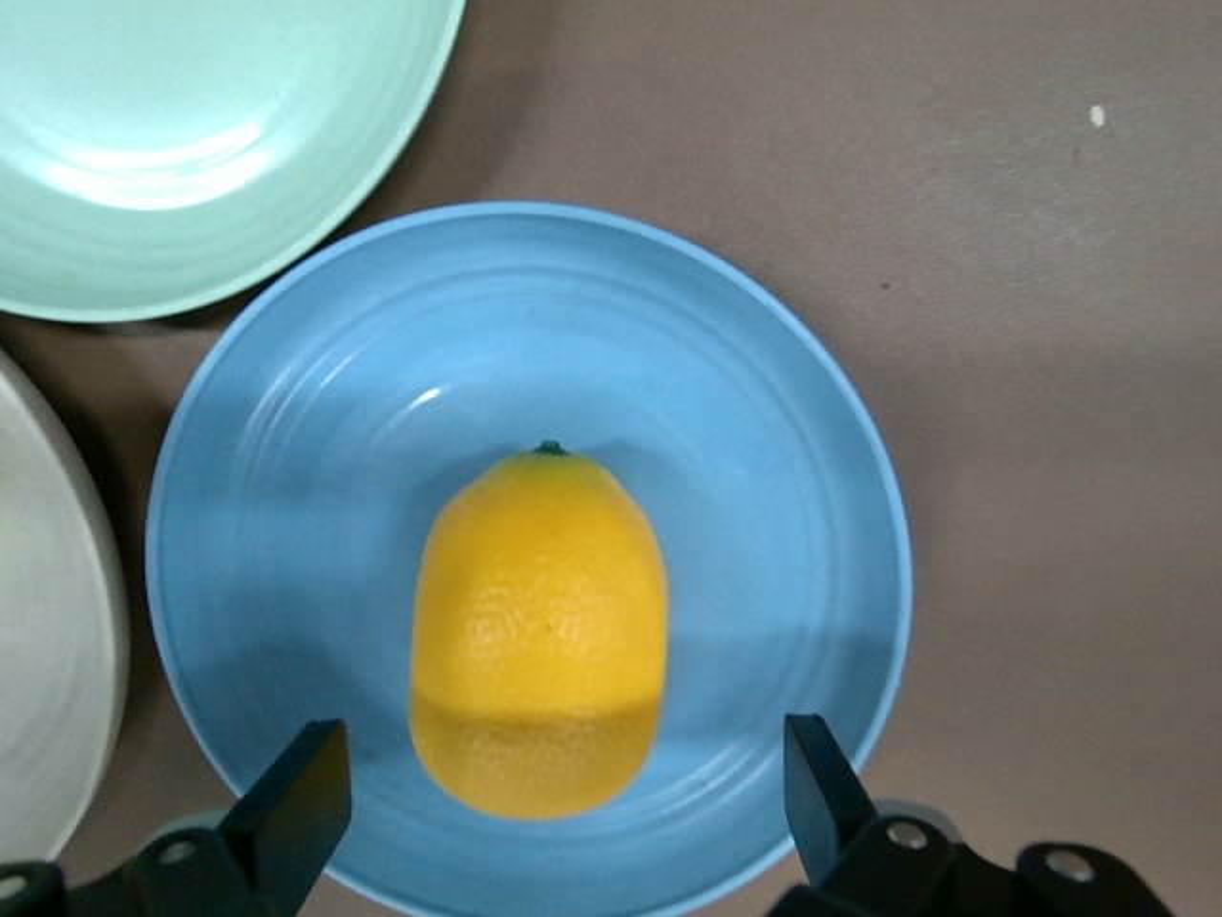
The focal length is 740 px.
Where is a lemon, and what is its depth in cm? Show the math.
Position in the image: (541, 591)
Edges: (415, 624), (665, 637)
Apparent size = sqrt((665 - 415)**2 + (637 - 624)**2) = 250 px
Real size ~ 5.5 cm
Depth = focal length * real size / apparent size = 740 * 5.5 / 250 = 16.3 cm
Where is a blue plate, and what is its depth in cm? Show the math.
Position in the image: (447, 339)
Edges: (149, 559), (909, 559)
Apparent size = 909 - 149 = 760 px
Real size ~ 19.2 cm
Depth = focal length * real size / apparent size = 740 * 19.2 / 760 = 18.7 cm
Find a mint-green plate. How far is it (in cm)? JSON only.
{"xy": [188, 144], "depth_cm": 18.9}
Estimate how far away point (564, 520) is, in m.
0.157
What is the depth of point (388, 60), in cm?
17.3
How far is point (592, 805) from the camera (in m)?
0.161
